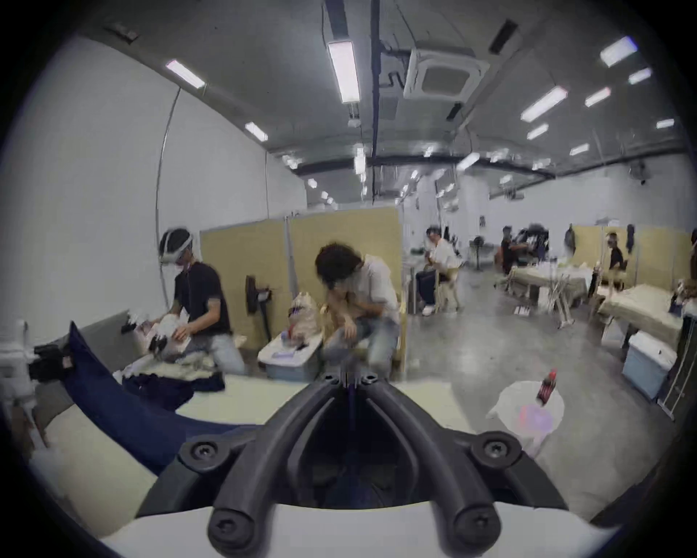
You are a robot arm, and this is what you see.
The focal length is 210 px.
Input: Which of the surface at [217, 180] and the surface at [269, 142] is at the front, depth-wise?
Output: the surface at [217, 180]
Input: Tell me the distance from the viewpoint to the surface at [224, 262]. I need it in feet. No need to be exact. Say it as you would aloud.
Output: six feet
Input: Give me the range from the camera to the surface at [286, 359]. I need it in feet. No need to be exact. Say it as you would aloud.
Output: five feet
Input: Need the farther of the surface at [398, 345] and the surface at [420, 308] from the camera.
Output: the surface at [420, 308]
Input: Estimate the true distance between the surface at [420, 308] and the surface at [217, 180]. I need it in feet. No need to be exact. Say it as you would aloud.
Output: eleven feet
